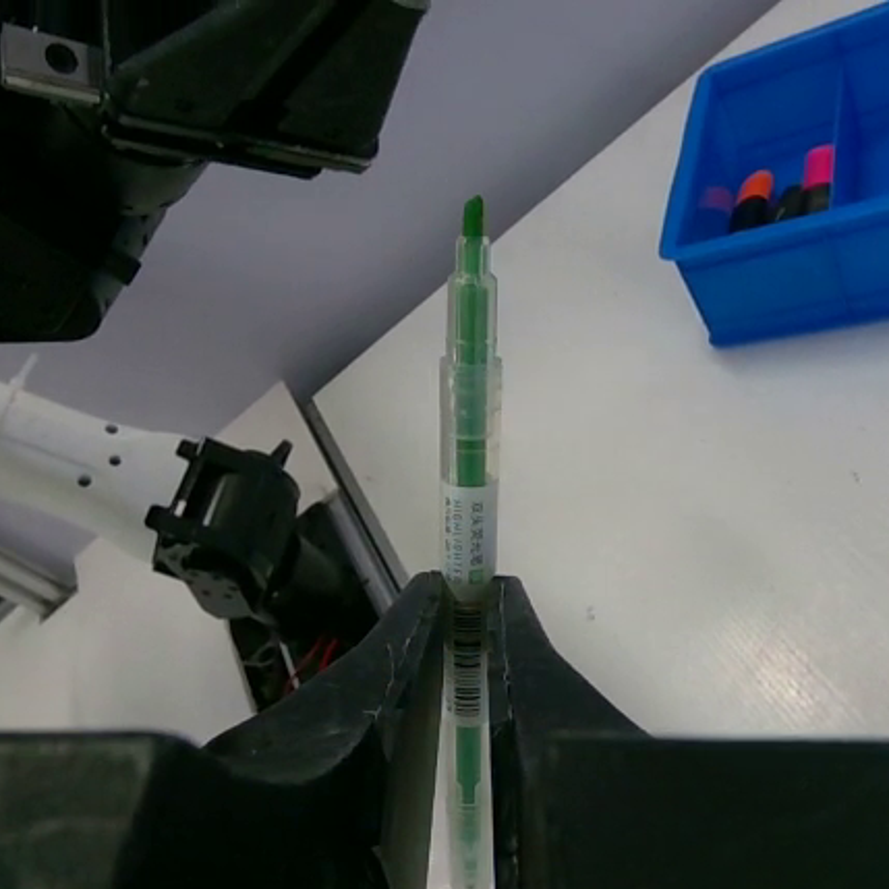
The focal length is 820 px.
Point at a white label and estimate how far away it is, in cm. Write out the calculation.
Pixel: (469, 506)
Edge pixels: (469, 488), (471, 586)
Apparent size = sqrt((471 - 469)^2 + (586 - 488)^2) = 98 px
True size ≈ 1.7 cm
Depth = focal length * true size / apparent size = 820 * 1.7 / 98 = 14.2 cm
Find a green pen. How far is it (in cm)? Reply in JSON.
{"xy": [469, 367], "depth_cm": 12.5}
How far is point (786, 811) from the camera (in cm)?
3.2
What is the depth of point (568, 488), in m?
0.524
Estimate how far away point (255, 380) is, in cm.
76.6
